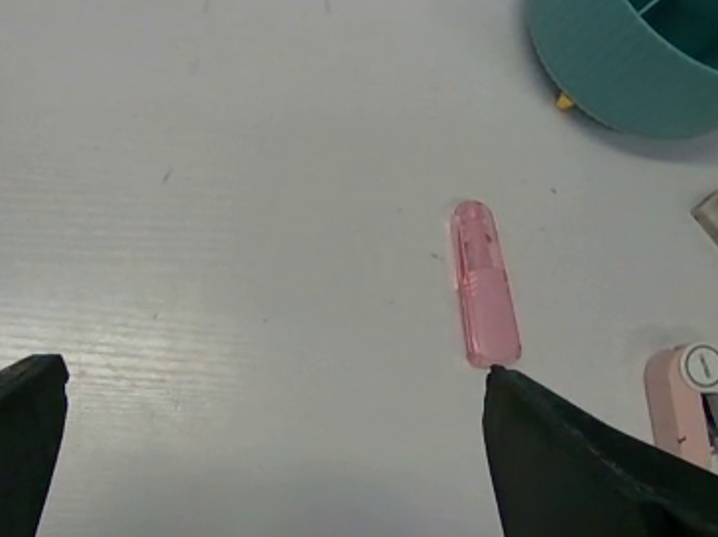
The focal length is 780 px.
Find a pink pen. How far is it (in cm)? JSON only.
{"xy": [490, 331], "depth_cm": 38.3}
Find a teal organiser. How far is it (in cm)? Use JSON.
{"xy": [675, 22], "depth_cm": 37.5}
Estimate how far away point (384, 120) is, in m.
0.407
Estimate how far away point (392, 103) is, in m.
0.410
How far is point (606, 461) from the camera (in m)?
0.094
